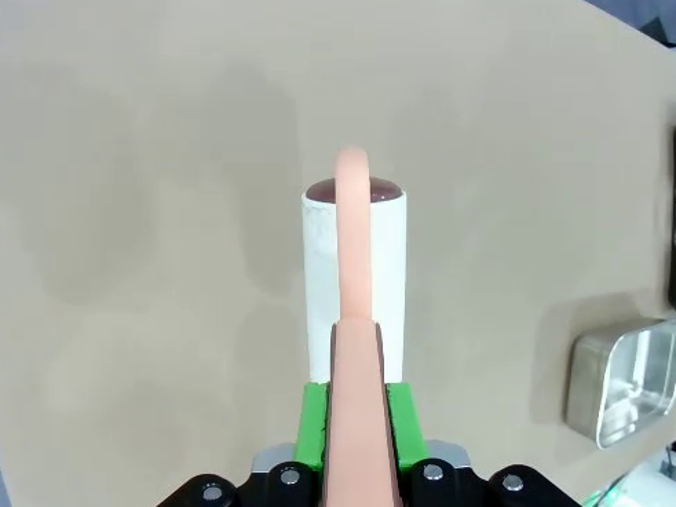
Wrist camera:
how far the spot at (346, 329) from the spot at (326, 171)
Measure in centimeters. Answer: 20.1
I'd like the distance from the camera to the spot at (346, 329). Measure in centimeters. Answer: 15.6
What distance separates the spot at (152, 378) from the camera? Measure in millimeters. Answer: 299
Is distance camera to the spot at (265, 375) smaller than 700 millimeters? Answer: Yes
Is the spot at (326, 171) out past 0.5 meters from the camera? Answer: No
